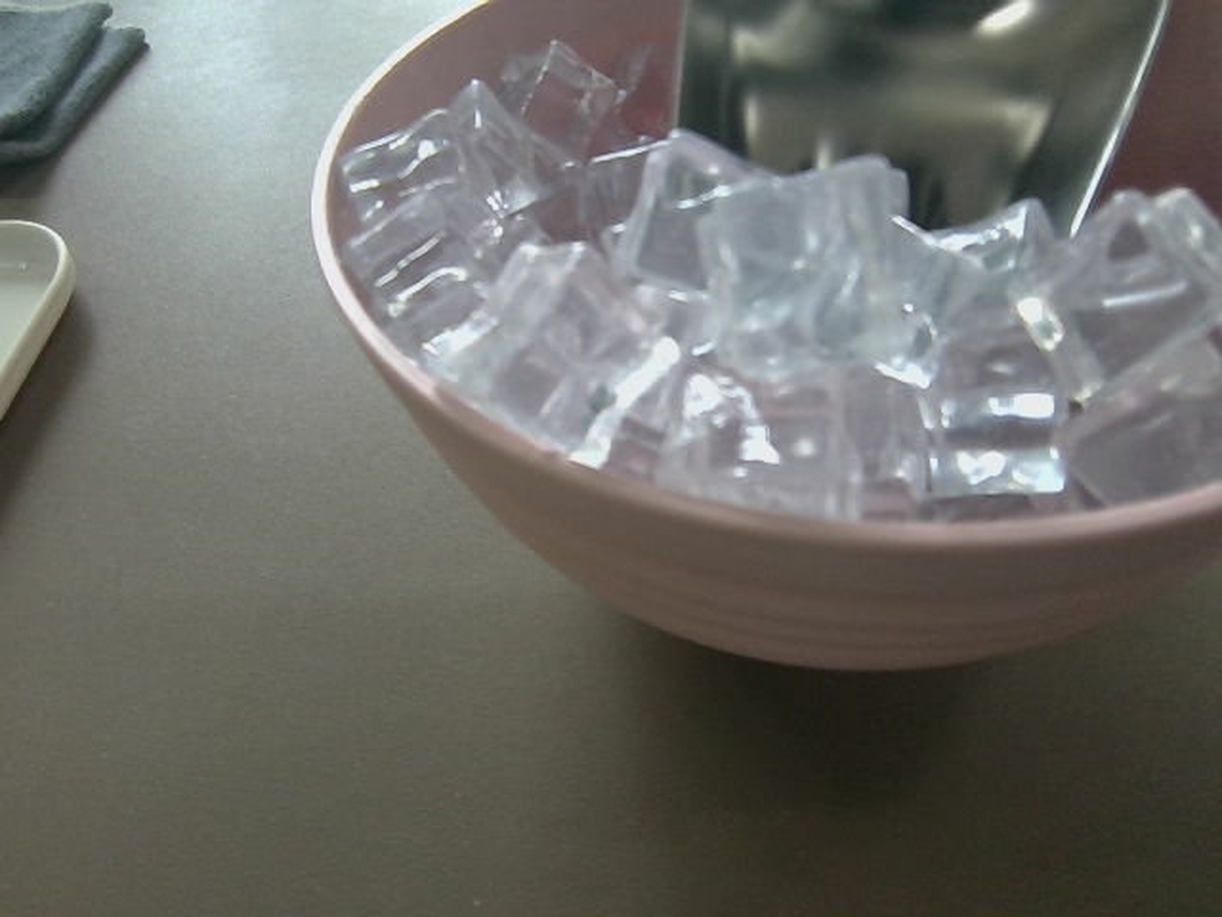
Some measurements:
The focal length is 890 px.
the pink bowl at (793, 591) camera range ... 11.7 centimetres.
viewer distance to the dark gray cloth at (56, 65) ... 37.3 centimetres.
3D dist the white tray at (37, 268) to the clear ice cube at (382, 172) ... 20.3 centimetres.
